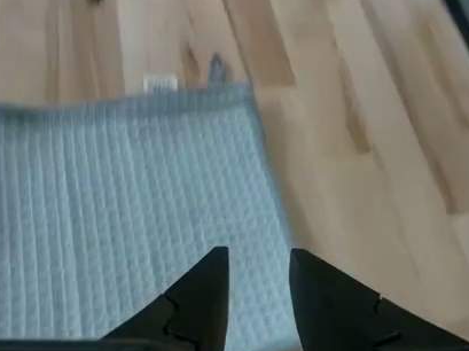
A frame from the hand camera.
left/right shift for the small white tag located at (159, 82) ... left: 2.5 inches
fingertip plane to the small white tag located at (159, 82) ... 7.9 inches
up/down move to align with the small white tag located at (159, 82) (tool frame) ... up: 1.9 inches
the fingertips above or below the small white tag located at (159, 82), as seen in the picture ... below
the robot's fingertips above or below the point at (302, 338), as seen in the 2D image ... above
